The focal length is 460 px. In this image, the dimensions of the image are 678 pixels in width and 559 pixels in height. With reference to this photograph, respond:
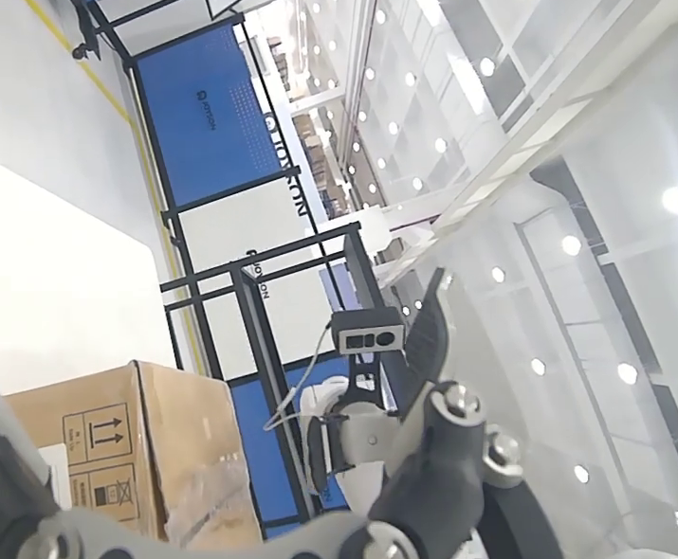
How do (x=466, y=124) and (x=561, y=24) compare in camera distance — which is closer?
(x=561, y=24)

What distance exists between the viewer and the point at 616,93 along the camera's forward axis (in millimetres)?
5026

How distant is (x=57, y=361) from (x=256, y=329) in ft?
2.761

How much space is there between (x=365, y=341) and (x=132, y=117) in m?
3.624

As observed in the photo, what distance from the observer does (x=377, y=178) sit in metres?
6.405

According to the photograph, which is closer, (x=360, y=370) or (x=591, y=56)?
(x=360, y=370)

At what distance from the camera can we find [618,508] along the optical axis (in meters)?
5.579

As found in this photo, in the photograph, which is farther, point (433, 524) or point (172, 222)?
point (172, 222)

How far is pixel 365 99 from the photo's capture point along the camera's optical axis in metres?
6.220

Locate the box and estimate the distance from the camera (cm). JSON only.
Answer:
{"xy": [165, 448], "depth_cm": 29.7}

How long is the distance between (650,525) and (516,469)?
21.930ft

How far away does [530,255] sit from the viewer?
594.7cm

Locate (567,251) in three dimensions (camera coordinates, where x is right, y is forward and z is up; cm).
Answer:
(253.3, 589.1, 33.0)

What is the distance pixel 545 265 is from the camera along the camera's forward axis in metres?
5.898

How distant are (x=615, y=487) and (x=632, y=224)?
9.158 feet

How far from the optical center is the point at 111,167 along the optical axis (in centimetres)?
261.3

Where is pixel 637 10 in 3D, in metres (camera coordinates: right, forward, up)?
(2.348, 3.988, 2.119)

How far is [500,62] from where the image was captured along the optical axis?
17.657 feet
